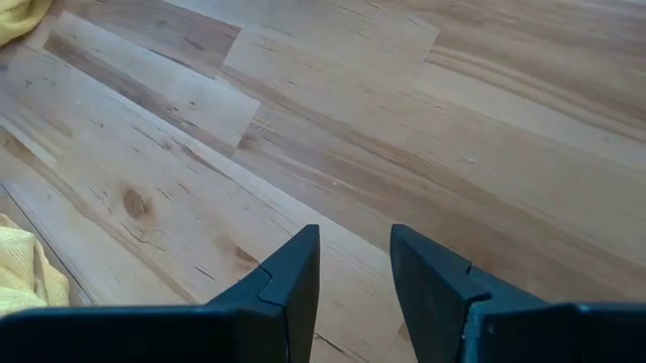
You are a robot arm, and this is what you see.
<question>Tool tip moves 5 centimeters along its heading. Still short of the yellow towel located at column 34, row 286 afterwards?
A) No B) Yes</question>
<answer>B) Yes</answer>
<question>My fingers vs the yellow towel located at column 34, row 286: how far apart, left to right?
A) right 22.9 centimeters B) left 22.9 centimeters</question>
<answer>B) left 22.9 centimeters</answer>
<question>How much do I need to move up or down, in my own frame, to center the gripper on the yellow towel located at column 34, row 286?
A) up 10.1 centimeters B) down 10.1 centimeters</question>
<answer>B) down 10.1 centimeters</answer>
